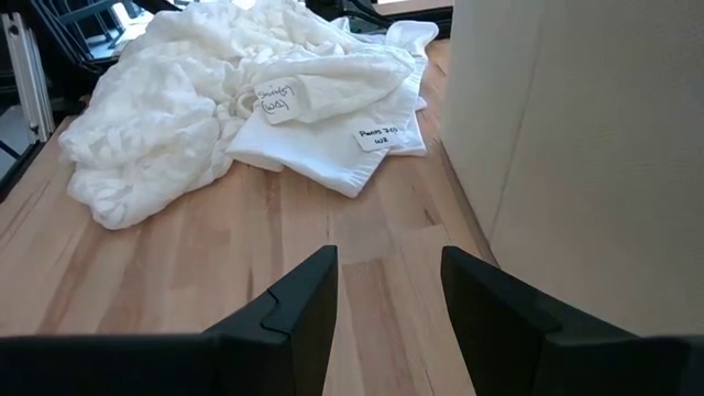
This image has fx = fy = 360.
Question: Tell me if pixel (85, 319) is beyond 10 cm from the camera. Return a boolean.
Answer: true

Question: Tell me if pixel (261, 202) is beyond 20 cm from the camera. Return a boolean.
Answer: true

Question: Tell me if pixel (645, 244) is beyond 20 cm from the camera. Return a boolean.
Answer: false

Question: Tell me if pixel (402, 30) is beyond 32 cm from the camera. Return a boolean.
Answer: true

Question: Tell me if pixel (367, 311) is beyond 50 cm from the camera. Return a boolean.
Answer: false

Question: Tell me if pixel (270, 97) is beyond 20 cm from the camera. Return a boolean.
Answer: true

